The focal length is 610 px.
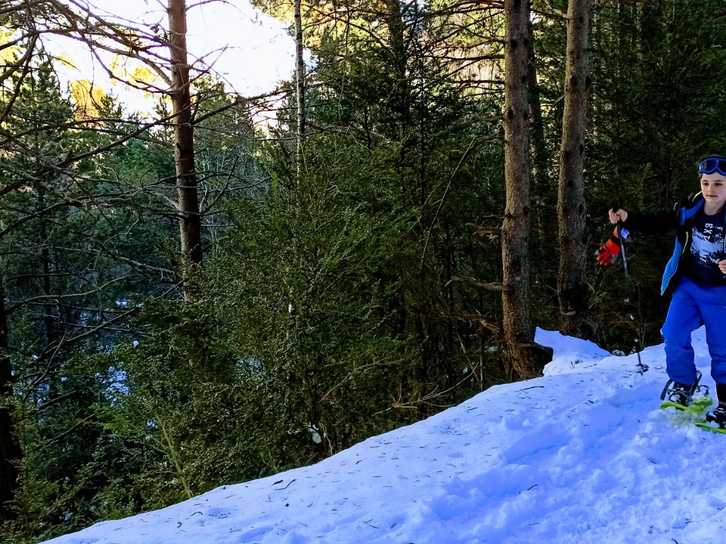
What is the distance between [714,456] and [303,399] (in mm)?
3948

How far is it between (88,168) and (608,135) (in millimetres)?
9376

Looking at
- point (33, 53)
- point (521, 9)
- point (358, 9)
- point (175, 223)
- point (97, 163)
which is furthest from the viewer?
point (175, 223)

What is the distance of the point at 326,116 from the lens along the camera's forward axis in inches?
425

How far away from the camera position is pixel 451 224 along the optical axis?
11.1 m

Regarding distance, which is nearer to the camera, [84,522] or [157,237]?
[84,522]

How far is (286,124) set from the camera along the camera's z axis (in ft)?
34.4

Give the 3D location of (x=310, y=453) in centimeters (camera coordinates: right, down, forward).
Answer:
(-58, 198, 684)

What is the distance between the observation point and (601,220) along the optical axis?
11036 mm

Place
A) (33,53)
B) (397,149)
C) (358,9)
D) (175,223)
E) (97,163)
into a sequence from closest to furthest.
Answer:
(33,53) → (97,163) → (397,149) → (358,9) → (175,223)

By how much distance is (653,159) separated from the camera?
10.9 meters

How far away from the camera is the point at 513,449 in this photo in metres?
4.25

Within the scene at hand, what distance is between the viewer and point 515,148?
7055 mm

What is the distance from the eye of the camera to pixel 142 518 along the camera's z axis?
421 cm

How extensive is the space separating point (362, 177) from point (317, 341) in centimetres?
275

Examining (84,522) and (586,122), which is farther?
(586,122)

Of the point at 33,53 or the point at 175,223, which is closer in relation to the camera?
the point at 33,53

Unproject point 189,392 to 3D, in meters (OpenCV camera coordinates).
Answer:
(-2.10, 1.44, 7.45)

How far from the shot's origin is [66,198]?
12.6 feet

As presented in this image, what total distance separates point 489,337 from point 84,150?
7.14 m

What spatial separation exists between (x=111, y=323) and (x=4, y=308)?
1475 millimetres

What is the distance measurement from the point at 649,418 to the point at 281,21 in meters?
11.6

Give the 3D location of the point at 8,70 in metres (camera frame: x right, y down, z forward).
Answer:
(-3.19, -1.82, 5.30)
